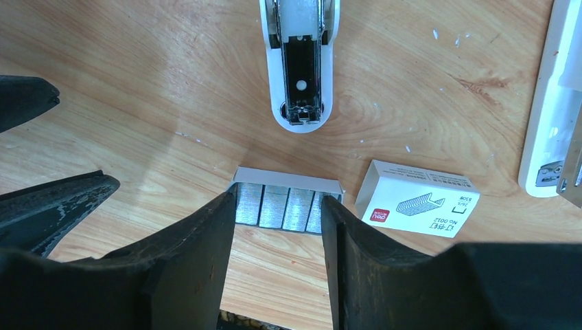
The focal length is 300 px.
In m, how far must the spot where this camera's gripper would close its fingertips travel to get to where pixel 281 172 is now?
0.014

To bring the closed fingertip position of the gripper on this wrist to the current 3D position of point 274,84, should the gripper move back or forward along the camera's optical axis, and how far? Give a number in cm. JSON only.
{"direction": "back", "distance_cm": 2.5}

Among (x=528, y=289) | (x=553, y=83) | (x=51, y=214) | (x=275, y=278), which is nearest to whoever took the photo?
(x=528, y=289)

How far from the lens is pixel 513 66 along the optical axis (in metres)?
0.132

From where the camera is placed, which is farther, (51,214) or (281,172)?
(281,172)

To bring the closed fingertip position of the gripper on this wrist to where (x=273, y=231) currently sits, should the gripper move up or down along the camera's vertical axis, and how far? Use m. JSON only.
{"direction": "down", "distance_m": 0.022}

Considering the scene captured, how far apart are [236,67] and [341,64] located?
4.7 centimetres

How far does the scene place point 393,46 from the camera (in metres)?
0.127

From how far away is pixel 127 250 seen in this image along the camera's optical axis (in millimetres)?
77

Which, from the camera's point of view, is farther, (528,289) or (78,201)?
(78,201)

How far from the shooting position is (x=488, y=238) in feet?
0.595

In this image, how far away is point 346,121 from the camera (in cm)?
14.3

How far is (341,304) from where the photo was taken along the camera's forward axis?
0.087 metres

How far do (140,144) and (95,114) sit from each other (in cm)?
2.4

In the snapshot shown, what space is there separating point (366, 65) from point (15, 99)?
144 mm

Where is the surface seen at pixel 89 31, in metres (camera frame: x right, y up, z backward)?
(-0.083, 0.055, -0.122)

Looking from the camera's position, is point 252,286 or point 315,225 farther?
point 252,286

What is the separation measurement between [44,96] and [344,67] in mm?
129

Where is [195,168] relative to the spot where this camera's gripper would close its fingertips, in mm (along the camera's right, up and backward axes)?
(-42, 15, -4)

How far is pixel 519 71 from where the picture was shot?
0.133 metres

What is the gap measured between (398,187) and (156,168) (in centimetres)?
12.3

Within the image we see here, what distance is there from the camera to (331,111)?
14.0 cm

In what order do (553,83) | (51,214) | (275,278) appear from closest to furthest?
(51,214) < (553,83) < (275,278)

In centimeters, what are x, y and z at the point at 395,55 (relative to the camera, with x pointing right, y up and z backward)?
(4.7, 4.7, -12.9)

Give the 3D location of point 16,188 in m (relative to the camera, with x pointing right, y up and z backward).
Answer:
(-0.147, -0.013, -0.157)

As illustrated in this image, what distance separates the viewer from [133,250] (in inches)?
3.00

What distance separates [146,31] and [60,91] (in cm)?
5.1
